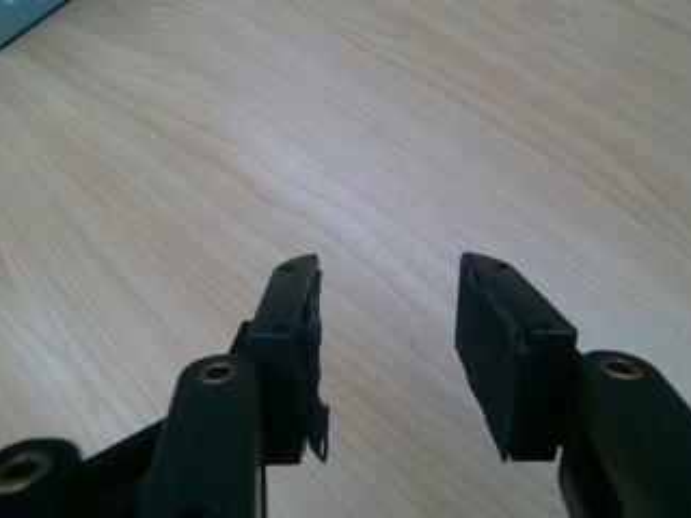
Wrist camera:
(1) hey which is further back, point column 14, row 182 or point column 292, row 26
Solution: My answer is point column 292, row 26.
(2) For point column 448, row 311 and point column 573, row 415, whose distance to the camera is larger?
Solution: It's point column 448, row 311.
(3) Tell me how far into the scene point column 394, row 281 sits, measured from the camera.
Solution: It's roughly 20.3 centimeters from the lens.
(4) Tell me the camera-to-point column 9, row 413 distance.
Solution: I'd say 18.8 centimeters.
